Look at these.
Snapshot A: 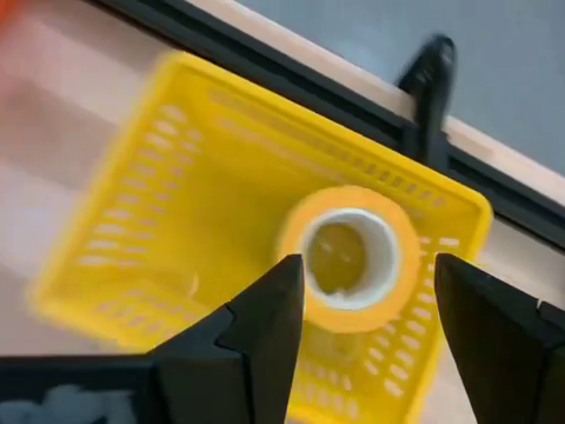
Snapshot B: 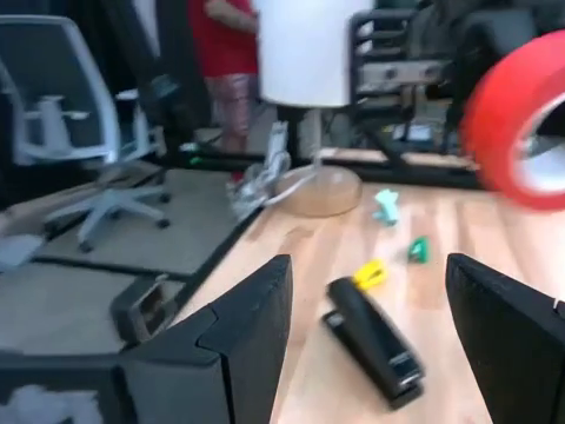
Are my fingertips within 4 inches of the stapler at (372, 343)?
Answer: No
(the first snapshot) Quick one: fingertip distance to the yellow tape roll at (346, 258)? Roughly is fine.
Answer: The distance separating the yellow tape roll at (346, 258) from the fingertips is 4 inches.
